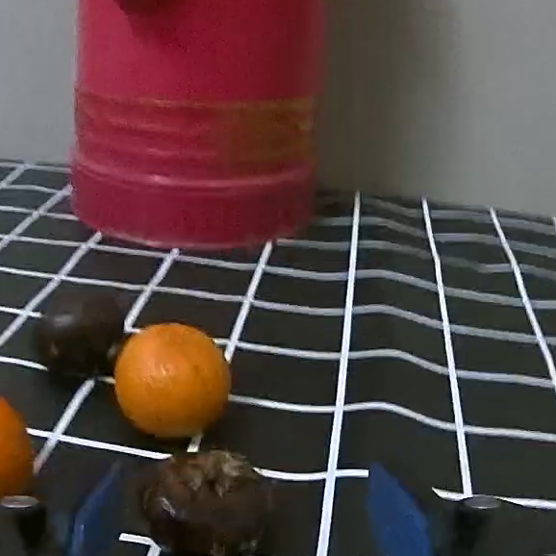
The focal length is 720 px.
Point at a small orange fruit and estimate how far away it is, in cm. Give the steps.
Location: (169, 372)
Edges: (114, 380), (230, 380)
Size in pixels = 230 - 114 = 116 px
Physical size ≈ 3.7 cm
Distance = focal length × physical size / size in pixels = 720 × 3.7 / 116 = 23.0 cm
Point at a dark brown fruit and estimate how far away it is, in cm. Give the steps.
Location: (79, 333)
Edges: (78, 293), (78, 378)
Size in pixels = 378 - 293 = 85 px
Physical size ≈ 3.1 cm
Distance = focal length × physical size / size in pixels = 720 × 3.1 / 85 = 26.3 cm
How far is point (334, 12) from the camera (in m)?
0.456
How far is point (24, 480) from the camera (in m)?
0.190
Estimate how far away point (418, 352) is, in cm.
29.6
